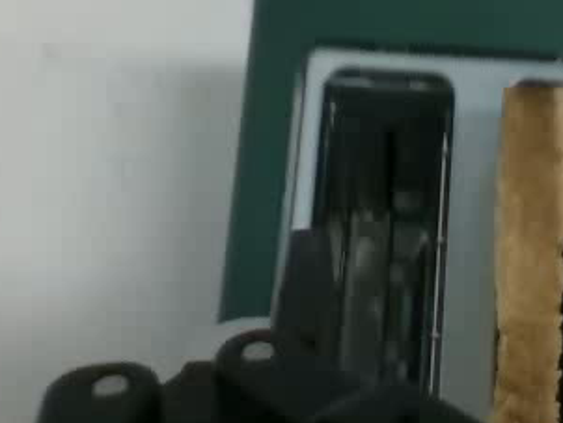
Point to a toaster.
(483, 6)
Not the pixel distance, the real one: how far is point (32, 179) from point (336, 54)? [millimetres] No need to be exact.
208 millimeters.
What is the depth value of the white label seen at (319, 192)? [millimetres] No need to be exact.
I don't see the white label anywhere in the frame.
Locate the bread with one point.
(534, 246)
